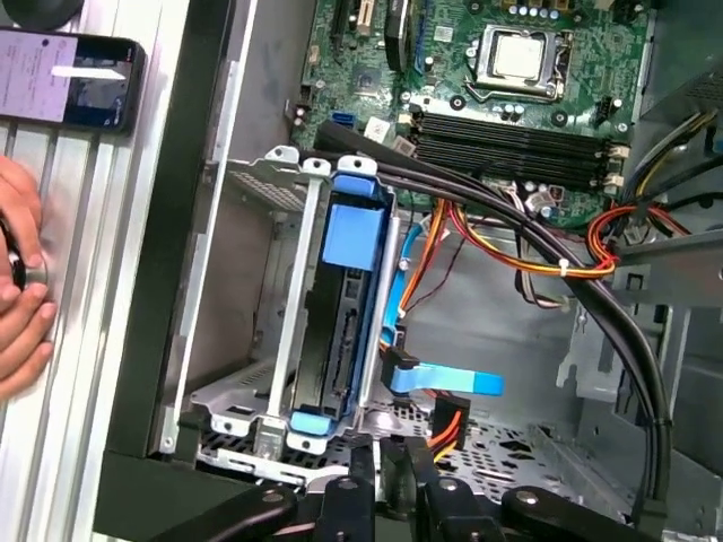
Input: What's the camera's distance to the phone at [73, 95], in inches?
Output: ~14.7 inches.
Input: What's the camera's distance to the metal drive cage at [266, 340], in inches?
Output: ~14.0 inches.
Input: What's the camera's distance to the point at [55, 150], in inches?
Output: ~15.2 inches.
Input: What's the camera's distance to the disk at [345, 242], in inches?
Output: ~7.7 inches.
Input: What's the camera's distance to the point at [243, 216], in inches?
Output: ~11.4 inches.
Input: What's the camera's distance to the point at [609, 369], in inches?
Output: ~10.9 inches.
